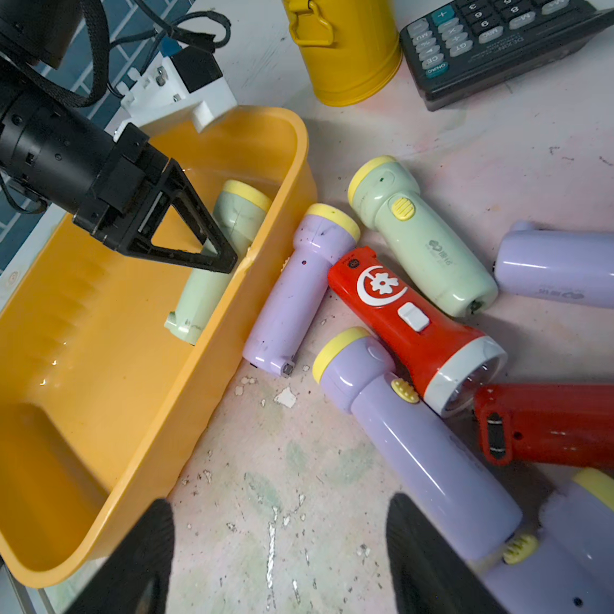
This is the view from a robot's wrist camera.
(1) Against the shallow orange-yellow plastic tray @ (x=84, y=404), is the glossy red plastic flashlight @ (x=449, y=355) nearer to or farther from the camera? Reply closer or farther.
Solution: closer
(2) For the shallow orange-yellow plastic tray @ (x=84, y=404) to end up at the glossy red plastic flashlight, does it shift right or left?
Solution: right
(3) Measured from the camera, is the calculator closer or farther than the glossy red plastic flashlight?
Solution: farther
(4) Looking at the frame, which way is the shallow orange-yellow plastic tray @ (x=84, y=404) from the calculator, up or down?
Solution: down
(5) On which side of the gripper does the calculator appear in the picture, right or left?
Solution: right
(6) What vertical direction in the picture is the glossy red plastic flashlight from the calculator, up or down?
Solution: down
